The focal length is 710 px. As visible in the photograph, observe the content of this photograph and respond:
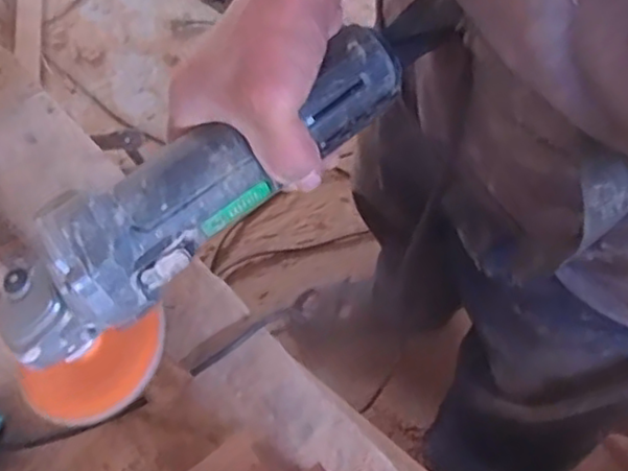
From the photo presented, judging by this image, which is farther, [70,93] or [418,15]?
[70,93]

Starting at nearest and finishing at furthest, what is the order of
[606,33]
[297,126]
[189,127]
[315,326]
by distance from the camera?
1. [606,33]
2. [297,126]
3. [189,127]
4. [315,326]

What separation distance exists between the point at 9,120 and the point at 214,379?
0.313 m

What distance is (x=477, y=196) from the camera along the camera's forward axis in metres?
0.579

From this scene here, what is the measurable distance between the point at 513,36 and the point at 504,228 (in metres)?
0.276

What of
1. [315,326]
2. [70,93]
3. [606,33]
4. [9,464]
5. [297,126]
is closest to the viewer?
[606,33]

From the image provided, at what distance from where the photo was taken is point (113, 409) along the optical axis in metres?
0.408

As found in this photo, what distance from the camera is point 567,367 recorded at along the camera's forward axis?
678mm

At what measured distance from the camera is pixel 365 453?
547mm

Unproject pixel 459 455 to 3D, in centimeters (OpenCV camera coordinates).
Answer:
(21.9, 33.4, 110.2)

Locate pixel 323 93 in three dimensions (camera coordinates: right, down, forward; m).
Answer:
(0.005, -0.077, 0.380)

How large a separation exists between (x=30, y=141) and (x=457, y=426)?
778 mm

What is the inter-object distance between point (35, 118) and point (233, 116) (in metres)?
0.362

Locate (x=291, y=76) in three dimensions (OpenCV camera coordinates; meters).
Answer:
(-0.012, -0.078, 0.347)

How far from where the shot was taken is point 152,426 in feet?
1.748

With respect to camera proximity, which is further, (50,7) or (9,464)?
(50,7)

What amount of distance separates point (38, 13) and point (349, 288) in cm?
92.9

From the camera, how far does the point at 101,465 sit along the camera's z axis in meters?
0.527

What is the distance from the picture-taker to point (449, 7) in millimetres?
386

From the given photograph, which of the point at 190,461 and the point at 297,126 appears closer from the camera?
the point at 297,126

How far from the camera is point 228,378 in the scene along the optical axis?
561 millimetres

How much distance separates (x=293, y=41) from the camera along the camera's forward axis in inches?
13.71

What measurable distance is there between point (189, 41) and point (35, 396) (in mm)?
1272
